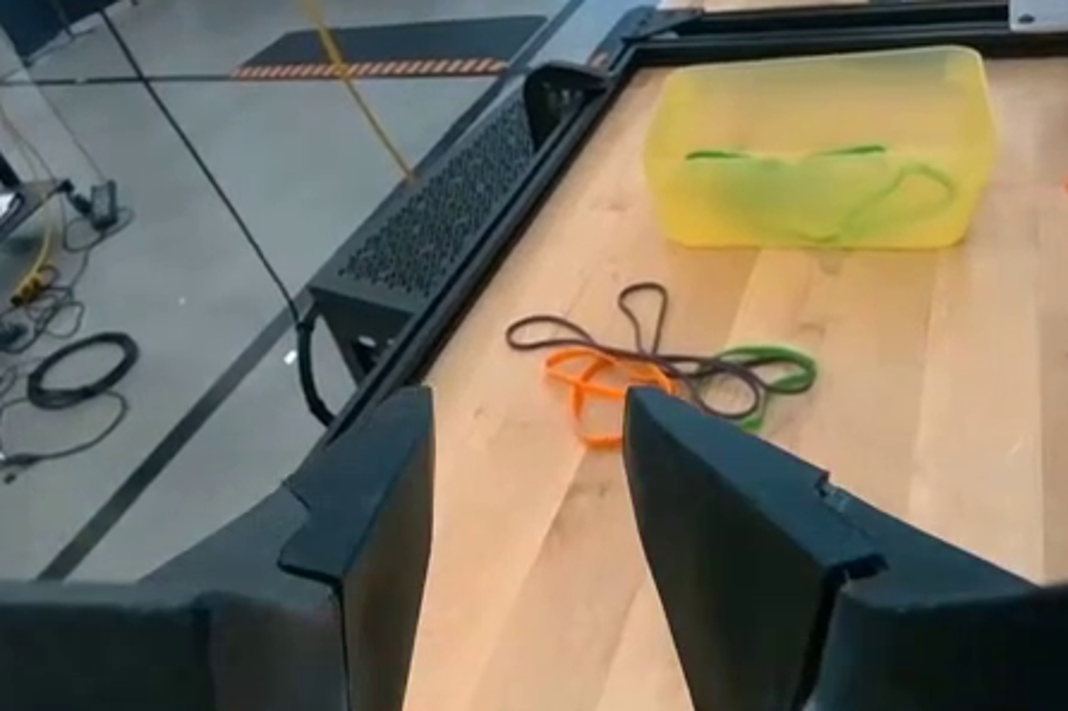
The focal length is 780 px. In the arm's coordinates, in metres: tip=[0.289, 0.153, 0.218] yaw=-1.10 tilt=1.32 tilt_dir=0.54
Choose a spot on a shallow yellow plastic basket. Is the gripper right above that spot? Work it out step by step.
Shallow yellow plastic basket: at (841, 180)
Spot straight below the gripper: below the picture
Error right in the picture ≈ 0.163 m
Error up in the picture ≈ 0.307 m
Picture right, in the arm's axes = (cos(yaw), sin(yaw)) = (cos(-1.10), sin(-1.10)) = (0.454, -0.891)
Picture up, in the arm's axes = (-sin(yaw), cos(yaw)) = (0.891, 0.454)
Move = error right × picture right + error up × picture up = 0.163 × (0.454, -0.891) + 0.307 × (0.891, 0.454) = (0.348, -0.006) m
Target = tip + move = (0.289, 0.153) + (0.348, -0.006) = (0.637, 0.147) m
Length of the move = √(0.348² + (-0.006)²) = 0.348 m
Lined up (within 0.02 m)? 0.348 ≥ 0.02, so no
